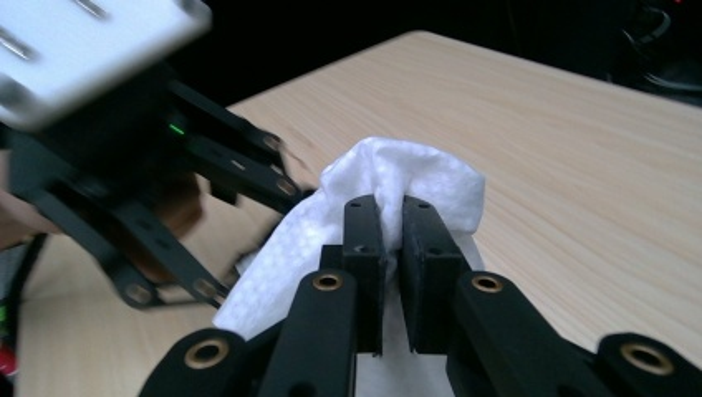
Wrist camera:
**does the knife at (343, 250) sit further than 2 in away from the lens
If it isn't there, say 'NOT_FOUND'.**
NOT_FOUND

**At what distance from the camera does the crumpled white tissue at (389, 187) appear in inches? If it isn't there, say 'NOT_FOUND'.**
As far as I can tell, the crumpled white tissue at (389, 187) is 4.0 in from the camera.

**Report the point-to-point distance between the spot at (182, 118) and the spot at (436, 308). I need it in inches.**
The 3D distance between the spot at (182, 118) and the spot at (436, 308) comes to 5.4 in.

**What's the camera depth reading for the spot at (459, 381) in inches?**
From the viewpoint of this photo, the spot at (459, 381) is 2.7 in away.

